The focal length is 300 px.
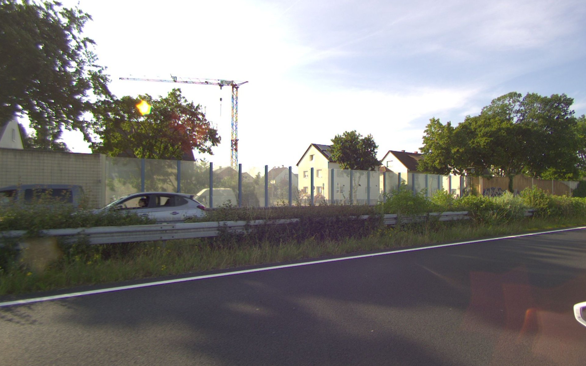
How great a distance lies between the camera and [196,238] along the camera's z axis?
6.94m

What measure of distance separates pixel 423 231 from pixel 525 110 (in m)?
45.4

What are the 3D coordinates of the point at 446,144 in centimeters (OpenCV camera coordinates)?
(1801, -431, 3540)

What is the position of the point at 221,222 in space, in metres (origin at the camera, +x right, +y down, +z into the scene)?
(-1.57, 0.84, 6.68)

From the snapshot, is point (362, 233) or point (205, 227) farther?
point (362, 233)

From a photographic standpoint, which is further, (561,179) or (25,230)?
(561,179)

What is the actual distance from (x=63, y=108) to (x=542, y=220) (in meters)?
27.7

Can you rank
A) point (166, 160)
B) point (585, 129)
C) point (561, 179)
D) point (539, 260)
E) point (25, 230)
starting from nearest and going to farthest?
point (25, 230) < point (539, 260) < point (166, 160) < point (561, 179) < point (585, 129)

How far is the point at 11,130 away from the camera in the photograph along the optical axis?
112 ft

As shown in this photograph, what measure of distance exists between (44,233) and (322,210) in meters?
5.87

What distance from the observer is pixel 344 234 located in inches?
315

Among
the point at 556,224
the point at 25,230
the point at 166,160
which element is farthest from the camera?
the point at 166,160

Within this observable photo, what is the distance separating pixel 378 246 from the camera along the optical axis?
7505 mm

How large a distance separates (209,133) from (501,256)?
18123 mm

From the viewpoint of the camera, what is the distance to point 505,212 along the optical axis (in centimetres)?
1229

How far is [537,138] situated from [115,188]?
5851cm

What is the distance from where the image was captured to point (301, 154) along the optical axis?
55509mm

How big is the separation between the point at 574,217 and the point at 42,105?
29.0 m

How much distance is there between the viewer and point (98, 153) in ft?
52.1

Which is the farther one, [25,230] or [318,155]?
[318,155]

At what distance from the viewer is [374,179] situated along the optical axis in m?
54.5

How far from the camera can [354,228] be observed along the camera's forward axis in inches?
333

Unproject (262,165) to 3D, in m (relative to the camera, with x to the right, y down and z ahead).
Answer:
(-2.19, -1.20, 21.86)
